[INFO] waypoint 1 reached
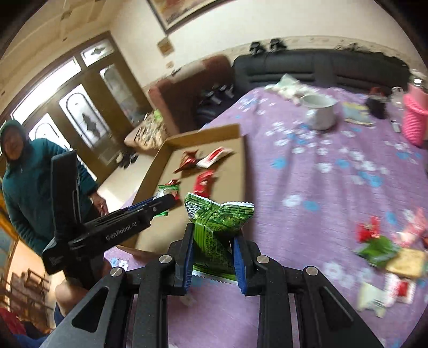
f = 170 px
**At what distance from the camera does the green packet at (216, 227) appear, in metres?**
0.10 m

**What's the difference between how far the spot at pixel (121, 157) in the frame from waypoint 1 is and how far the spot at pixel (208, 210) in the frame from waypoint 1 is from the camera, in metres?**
2.58 m

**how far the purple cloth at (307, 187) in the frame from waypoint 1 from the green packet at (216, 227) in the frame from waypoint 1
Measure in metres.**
0.19 m

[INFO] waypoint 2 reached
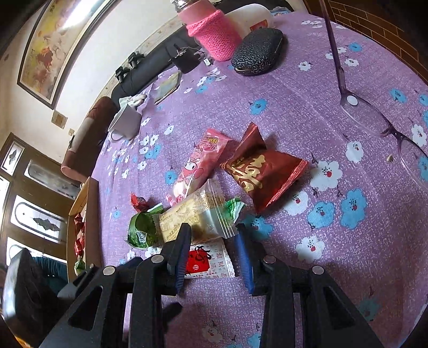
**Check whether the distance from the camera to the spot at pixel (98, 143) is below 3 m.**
yes

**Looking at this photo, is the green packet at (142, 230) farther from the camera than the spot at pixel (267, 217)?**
yes

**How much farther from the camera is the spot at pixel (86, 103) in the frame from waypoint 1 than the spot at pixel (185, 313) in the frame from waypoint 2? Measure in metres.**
1.84 m

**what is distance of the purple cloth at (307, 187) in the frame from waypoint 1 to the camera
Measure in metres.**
0.22 m

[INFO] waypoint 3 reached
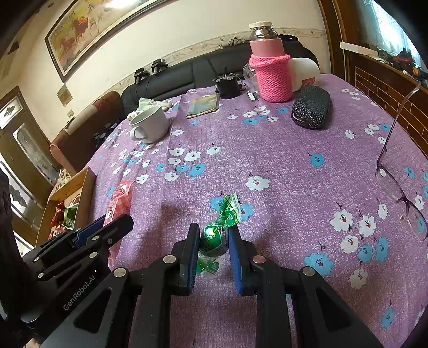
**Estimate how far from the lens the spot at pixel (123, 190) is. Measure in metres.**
0.15 m

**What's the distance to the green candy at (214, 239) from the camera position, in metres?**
0.11 m

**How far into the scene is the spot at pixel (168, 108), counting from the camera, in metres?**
0.49 m

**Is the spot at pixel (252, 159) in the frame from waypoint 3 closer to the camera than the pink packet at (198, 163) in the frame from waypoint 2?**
no

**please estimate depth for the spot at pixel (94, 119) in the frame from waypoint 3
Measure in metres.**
1.17 m

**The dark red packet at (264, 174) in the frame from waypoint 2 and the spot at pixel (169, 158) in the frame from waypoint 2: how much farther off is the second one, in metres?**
0.11 m

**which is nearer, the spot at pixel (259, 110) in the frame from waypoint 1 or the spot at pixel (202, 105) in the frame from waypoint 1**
the spot at pixel (259, 110) in the frame from waypoint 1

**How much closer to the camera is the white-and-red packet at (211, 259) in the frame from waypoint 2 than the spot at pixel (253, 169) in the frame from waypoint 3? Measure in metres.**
0.08 m

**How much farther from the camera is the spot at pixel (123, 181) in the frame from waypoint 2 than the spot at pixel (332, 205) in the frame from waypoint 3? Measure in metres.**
0.16 m

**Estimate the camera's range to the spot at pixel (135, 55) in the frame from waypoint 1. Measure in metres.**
2.07 m

